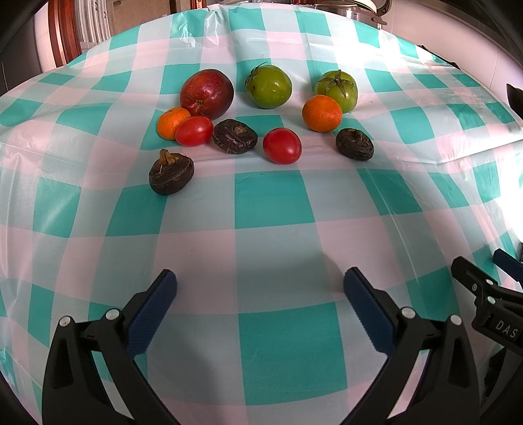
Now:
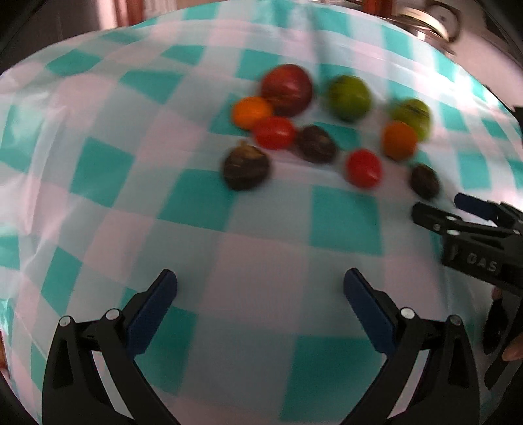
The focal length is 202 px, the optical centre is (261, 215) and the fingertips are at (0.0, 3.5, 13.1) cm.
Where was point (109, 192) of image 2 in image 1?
[64, 223]
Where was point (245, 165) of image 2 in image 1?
[167, 171]
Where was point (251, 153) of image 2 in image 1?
[172, 159]
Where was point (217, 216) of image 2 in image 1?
[153, 222]
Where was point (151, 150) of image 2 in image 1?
[94, 178]
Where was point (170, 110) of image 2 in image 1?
[104, 137]
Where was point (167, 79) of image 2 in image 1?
[98, 110]
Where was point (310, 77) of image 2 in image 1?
[228, 77]
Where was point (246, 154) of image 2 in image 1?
[169, 161]
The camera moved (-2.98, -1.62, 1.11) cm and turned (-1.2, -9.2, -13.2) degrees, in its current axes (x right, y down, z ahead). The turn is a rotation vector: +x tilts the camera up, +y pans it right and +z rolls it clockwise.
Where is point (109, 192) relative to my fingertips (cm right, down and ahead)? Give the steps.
Same point in image 1: (64, 223)
Lens distortion: too large to triangulate
Depth by eye ≈ 15.7 cm
Right of the camera ≈ -15.0 cm
Down from the camera ≈ -2.3 cm
Offset = (right, down, depth) − fingertips = (-15.0, -2.3, 15.7) − (0.0, 3.5, 13.1) = (-15.0, -5.8, 2.6) cm
Would the fingertips close on that exact spot? no
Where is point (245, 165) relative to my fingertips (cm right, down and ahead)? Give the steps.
Same point in image 1: (167, 171)
Lens distortion: too large to triangulate
Depth by eye ≈ 15.3 cm
Right of the camera = (x − centre x) × depth / focal length = (245 − 261) × 15.3 / 202 = -1.2 cm
Down from the camera = (y − centre y) × depth / focal length = (165 − 215) × 15.3 / 202 = -3.8 cm
Offset = (right, down, depth) − fingertips = (-1.2, -3.8, 15.3) − (0.0, 3.5, 13.1) = (-1.2, -7.3, 2.2) cm
Would the fingertips close on that exact spot? no
